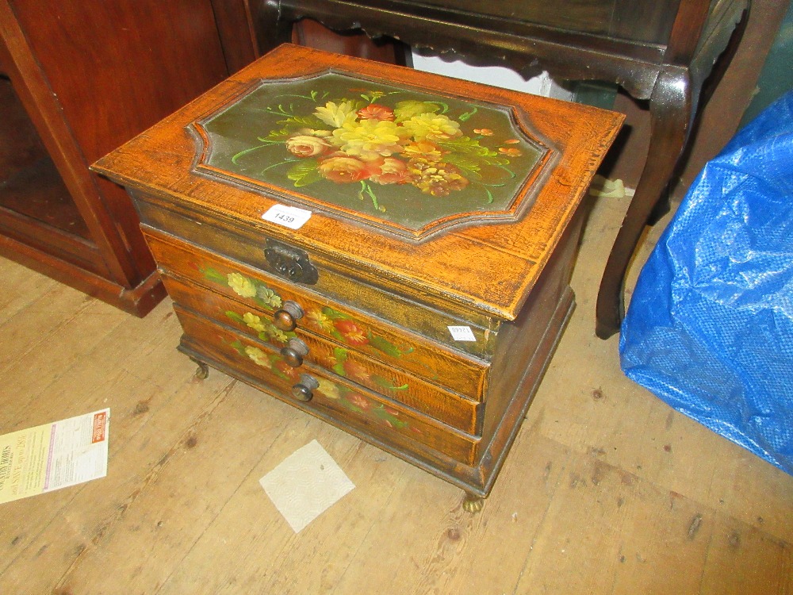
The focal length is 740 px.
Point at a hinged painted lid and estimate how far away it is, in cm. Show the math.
Location: (383, 171)
Edge pixels: (101, 159), (581, 195)
Size in the image = sqrt((581 - 101)^2 + (195 - 159)^2) = 481 px
Physical size: about 47.9 cm
Distance = focal length * physical size / size in the image = 740 * 47.9 / 481 = 73.7 cm
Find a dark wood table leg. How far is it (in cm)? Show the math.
Location: (647, 188)
Edge pixels: (599, 335), (685, 69)
Size in the image = sqrt((685 - 599)^2 + (335 - 69)^2) = 280 px
Physical size: about 30.2 cm
Distance = focal length * physical size / size in the image = 740 * 30.2 / 280 = 79.8 cm
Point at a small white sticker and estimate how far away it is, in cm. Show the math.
Location: (287, 216)
Edge pixels: (262, 215), (309, 218)
Size in the image = sqrt((309 - 262)^2 + (218 - 215)^2) = 47 px
Physical size: about 4.4 cm
Distance = focal length * physical size / size in the image = 740 * 4.4 / 47 = 69.3 cm
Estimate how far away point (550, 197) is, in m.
0.704
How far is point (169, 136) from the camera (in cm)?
78.6
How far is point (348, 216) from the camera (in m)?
0.688
